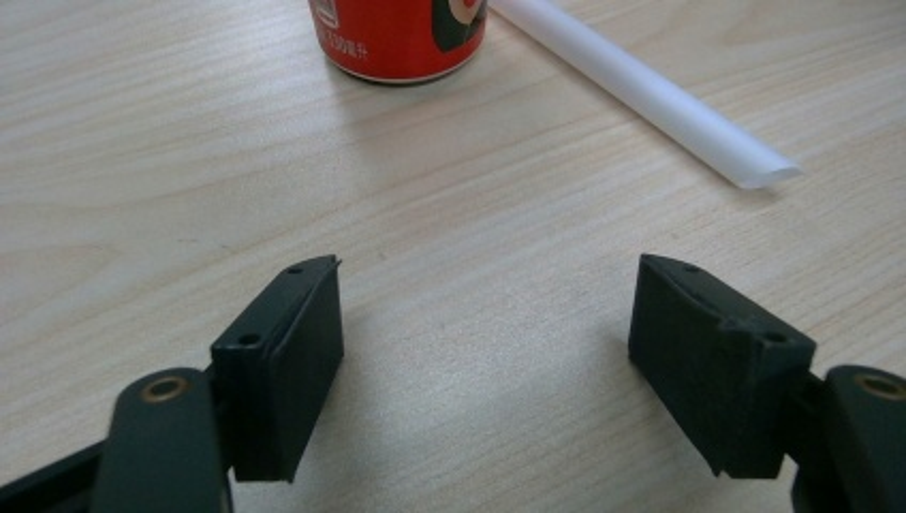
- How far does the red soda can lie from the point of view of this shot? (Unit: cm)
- 13.4 cm.
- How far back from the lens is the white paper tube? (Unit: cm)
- 13.2 cm.
